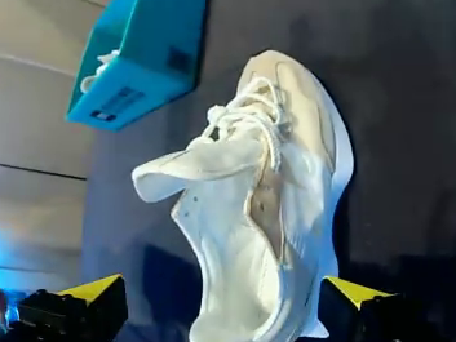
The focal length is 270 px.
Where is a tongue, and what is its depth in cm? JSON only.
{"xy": [207, 160], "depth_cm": 14.9}
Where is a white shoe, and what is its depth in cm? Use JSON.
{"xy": [261, 186], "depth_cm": 16.8}
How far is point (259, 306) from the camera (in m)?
0.192
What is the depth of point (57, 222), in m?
1.646
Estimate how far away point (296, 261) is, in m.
0.171
